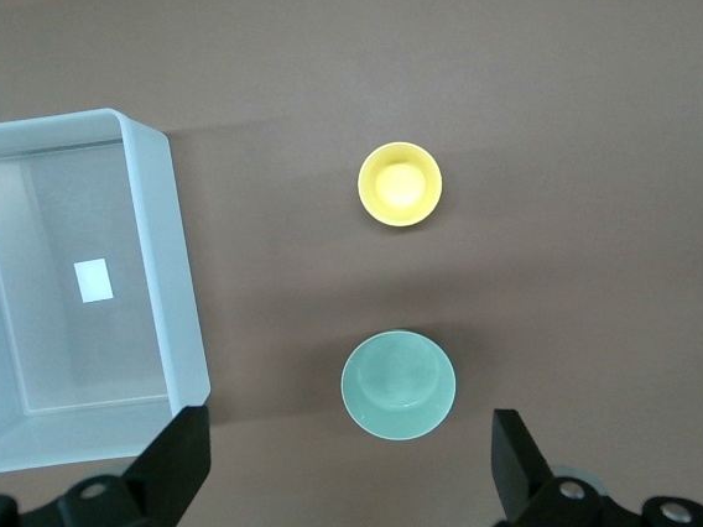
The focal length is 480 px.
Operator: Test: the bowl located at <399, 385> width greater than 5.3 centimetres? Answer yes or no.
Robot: Yes
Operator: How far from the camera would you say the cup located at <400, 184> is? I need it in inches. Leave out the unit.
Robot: 20.4
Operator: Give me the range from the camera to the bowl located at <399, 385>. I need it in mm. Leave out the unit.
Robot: 554
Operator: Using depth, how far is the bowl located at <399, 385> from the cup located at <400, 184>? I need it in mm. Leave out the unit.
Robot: 231
